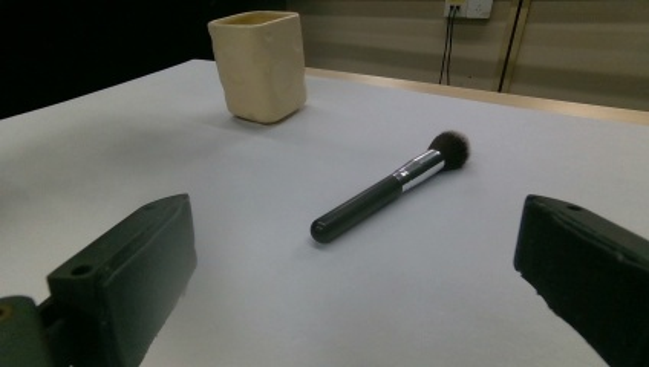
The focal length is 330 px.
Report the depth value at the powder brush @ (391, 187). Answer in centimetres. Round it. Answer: Around 25 cm.
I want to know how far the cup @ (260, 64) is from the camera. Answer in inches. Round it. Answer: Around 13 in.
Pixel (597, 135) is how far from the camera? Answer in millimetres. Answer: Around 320 mm.
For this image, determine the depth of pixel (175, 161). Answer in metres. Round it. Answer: Around 0.33 m.
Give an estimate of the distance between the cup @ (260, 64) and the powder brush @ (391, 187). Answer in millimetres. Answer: Around 193 mm.
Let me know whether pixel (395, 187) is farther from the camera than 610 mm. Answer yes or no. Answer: No.
